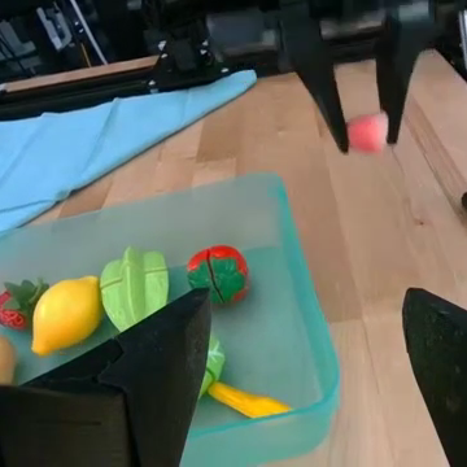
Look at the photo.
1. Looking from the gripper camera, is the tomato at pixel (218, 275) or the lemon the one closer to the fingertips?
The tomato.
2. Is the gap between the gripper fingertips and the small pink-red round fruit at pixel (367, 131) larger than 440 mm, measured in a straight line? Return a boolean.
False
